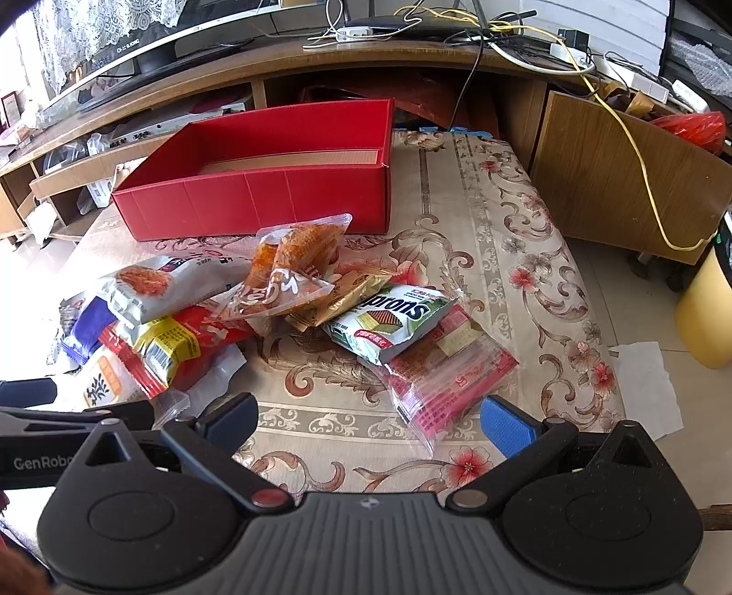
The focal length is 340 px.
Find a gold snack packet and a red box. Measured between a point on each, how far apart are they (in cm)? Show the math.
Gold snack packet: pixel (357, 286), depth ≈ 21.8 cm
Red box: pixel (234, 174), depth ≈ 24.5 cm
Difference in the image plane ≈ 14.0 cm
Depth difference = 24.5 - 21.8 = 2.7 cm
Distance = √(difference in the image plane² + depth difference²) = √(14.0² + 2.7²) = 14.3 cm
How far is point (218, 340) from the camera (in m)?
0.200
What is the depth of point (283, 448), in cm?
18.7
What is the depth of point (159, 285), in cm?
18.5
